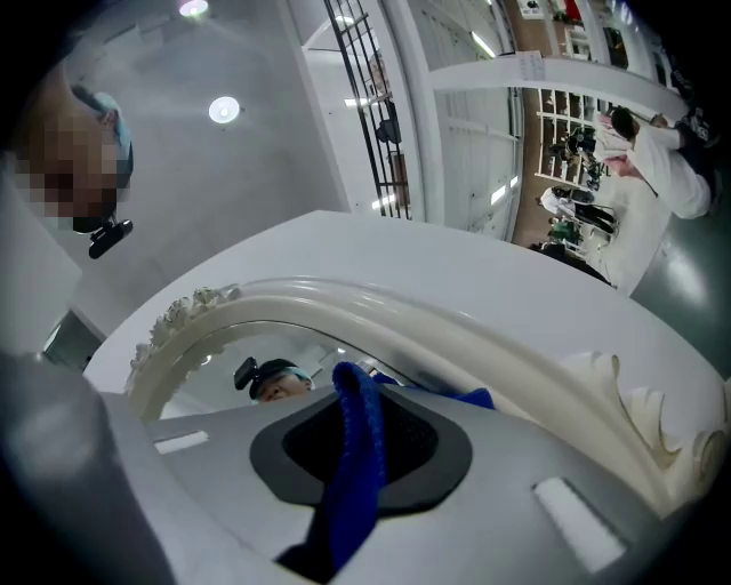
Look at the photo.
What depth does the camera see pixel (x=302, y=301) at?
Answer: About 0.18 metres from the camera.
How far is pixel (x=442, y=362) from where the picture was taken?
Answer: Around 0.11 metres.
what is the distance from camera to pixel (x=378, y=176) minus the distance to pixel (x=440, y=157)
Answer: Just about 1.11 metres.
